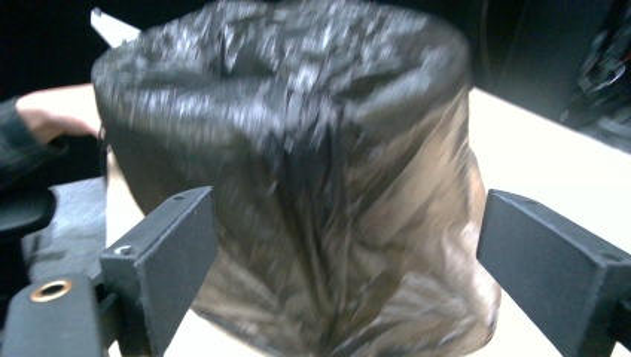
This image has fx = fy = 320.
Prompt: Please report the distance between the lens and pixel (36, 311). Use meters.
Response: 0.051m

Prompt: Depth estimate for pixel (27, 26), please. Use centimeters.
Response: 94.9cm

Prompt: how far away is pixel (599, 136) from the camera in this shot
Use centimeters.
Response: 158.3cm

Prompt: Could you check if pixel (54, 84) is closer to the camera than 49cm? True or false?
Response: false

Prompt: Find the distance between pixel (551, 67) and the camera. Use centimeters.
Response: 138.5cm

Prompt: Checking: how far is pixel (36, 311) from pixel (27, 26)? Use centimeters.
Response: 129.3cm

